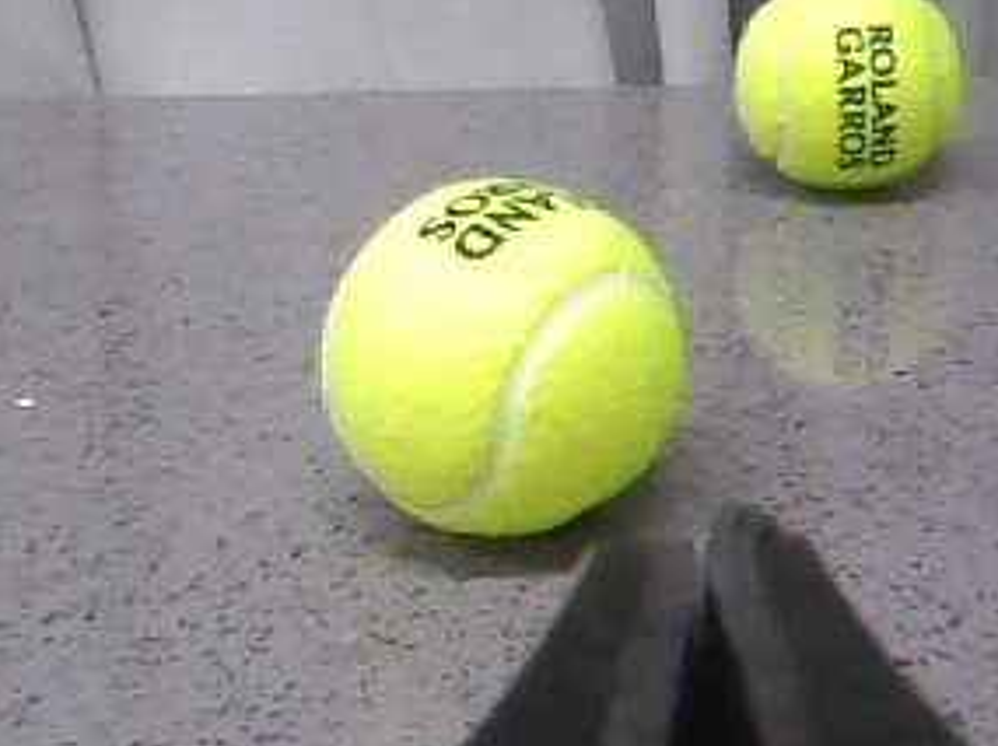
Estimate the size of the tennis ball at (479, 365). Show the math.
Real span ≈ 6.8 cm
Endpoints: (341, 441), (661, 266)
Apparent span = √((661 - 341)² + (441 - 266)²) = 365 px
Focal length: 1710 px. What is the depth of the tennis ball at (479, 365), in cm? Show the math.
Distance = focal length · real span / apparent span = 1710 · 6.8 / 365 = 31.9 cm
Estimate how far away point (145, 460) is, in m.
0.373
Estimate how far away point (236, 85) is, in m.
0.667
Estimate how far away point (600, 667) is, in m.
0.098
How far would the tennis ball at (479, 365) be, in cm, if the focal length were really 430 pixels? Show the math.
Distance = focal length · real span / apparent span = 430 · 6.8 / 365 = 8.0 cm
